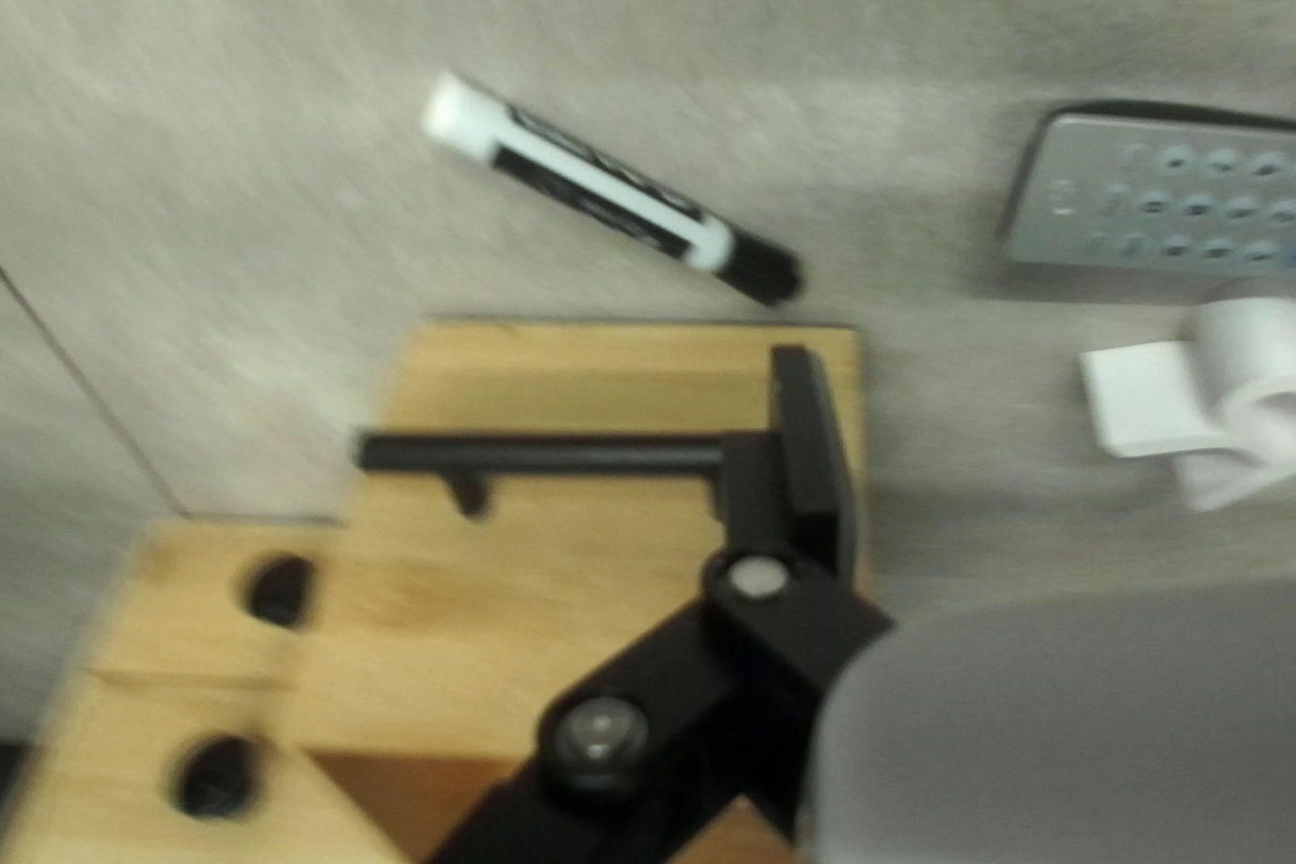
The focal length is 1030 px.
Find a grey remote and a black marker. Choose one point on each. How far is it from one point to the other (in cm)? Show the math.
Grey remote: at (1194, 194), depth ≈ 26.9 cm
Black marker: at (478, 123), depth ≈ 28.4 cm
Offset in the image plane ≈ 19.3 cm
Depth offset = 28.4 - 26.9 = 1.5 cm
Distance = √(offset in the image plane² + depth offset²) = √(19.3² + 1.5²) = 19.4 cm
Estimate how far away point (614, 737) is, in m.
0.10
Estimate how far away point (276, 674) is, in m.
0.42
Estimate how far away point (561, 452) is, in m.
0.28
